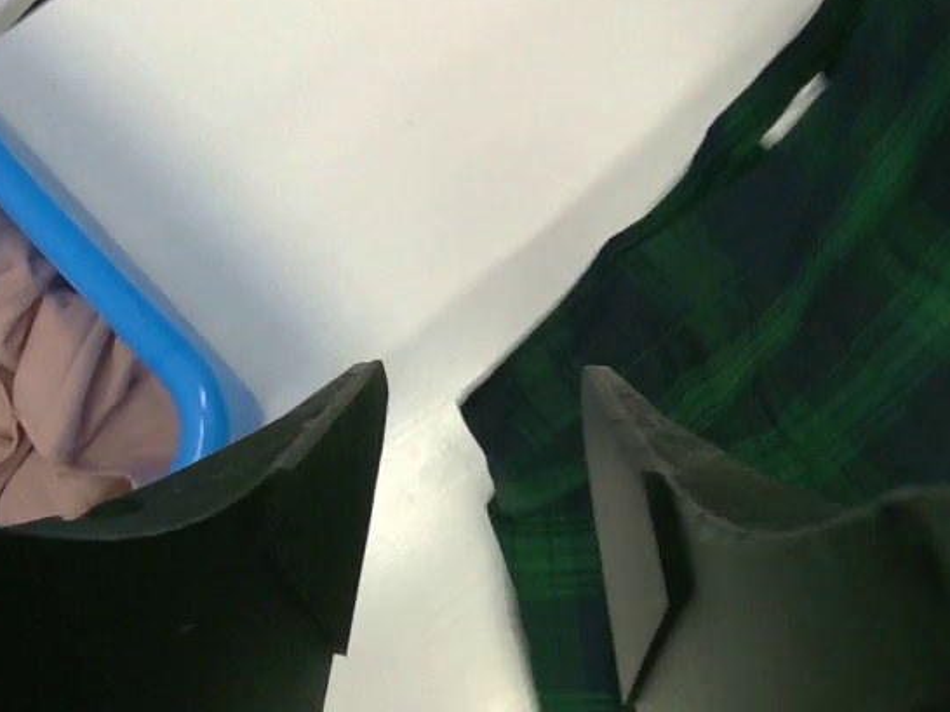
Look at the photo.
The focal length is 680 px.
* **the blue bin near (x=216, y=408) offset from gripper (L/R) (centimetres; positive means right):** -10.5
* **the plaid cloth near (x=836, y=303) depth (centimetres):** 34.8
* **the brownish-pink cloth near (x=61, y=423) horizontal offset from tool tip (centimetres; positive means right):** -20.0
